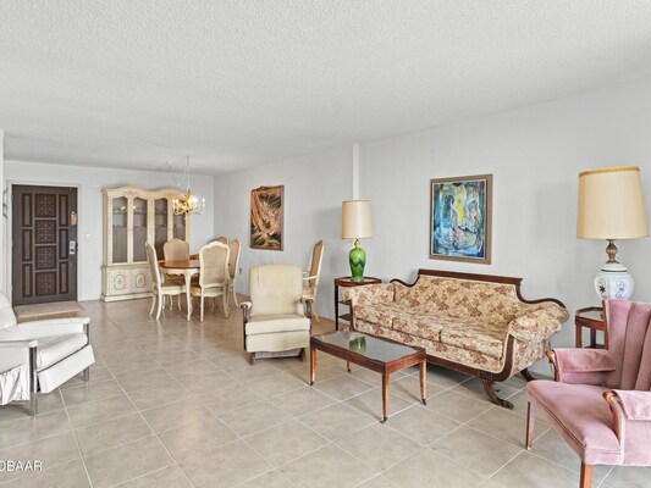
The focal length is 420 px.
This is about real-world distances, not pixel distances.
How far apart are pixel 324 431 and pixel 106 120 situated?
3.79m

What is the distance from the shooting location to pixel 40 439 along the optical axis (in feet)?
9.00

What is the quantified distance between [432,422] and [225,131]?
3.82 metres

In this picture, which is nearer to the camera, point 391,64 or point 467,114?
point 391,64

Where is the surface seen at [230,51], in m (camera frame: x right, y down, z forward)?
(-0.60, -1.23, 2.72)

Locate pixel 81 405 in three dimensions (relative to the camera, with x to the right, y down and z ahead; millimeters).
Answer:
(-1836, 1220, 3258)

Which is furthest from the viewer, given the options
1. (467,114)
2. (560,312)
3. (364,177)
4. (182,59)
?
(364,177)

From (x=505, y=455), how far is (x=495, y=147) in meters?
2.85

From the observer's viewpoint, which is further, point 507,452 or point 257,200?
point 257,200

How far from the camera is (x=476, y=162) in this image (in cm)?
430

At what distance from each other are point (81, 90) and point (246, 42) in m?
1.79

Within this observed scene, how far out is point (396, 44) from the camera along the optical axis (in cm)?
258

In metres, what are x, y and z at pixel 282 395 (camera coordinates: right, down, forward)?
(-0.34, 1.22, 3.40)

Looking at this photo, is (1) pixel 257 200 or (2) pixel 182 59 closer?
(2) pixel 182 59

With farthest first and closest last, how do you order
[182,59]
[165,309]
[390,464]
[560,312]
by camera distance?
[165,309], [560,312], [182,59], [390,464]

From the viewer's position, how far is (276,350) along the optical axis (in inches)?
163

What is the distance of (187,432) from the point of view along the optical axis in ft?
9.25

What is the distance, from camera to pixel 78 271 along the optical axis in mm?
7787

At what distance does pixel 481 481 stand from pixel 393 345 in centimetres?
130

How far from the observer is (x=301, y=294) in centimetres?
462

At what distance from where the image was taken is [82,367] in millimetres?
3522

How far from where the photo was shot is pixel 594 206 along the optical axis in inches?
113

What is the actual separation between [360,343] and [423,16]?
2397 millimetres
